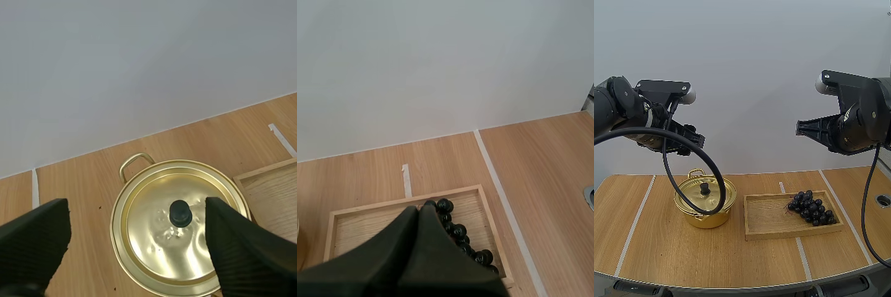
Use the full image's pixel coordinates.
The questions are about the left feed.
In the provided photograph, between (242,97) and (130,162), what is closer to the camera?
(130,162)

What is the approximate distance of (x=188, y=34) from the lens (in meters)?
0.33

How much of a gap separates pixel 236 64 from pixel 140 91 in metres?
0.17

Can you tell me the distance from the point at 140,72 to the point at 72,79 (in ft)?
0.32

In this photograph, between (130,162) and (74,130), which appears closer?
(130,162)

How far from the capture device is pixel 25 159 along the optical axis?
1.430 ft

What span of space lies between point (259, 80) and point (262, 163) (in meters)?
0.16

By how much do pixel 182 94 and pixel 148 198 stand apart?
0.641 feet

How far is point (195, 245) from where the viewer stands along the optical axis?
0.890 feet

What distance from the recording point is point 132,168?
1.425 ft

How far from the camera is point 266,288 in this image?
59 millimetres

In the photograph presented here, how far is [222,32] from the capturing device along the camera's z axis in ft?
1.11

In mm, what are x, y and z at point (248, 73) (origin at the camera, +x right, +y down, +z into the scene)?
(177, -133, 414)

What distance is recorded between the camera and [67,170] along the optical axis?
449 millimetres

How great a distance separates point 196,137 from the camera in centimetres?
45.6

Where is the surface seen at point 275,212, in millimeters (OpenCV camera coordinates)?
(187, 94, 344)

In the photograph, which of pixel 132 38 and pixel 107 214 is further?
pixel 107 214
